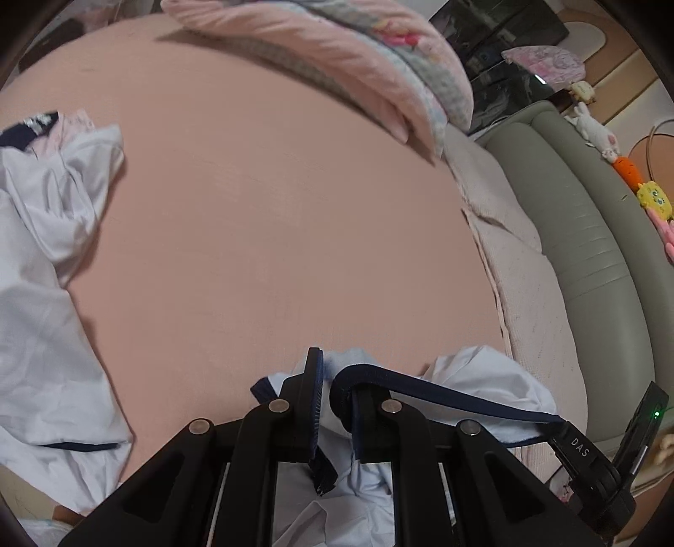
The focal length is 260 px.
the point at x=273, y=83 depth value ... 44 cm.
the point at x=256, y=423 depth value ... 7 cm.
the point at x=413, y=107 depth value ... 49 cm.
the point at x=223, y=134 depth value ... 30 cm.
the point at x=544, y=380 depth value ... 38 cm.
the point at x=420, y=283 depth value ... 37 cm.
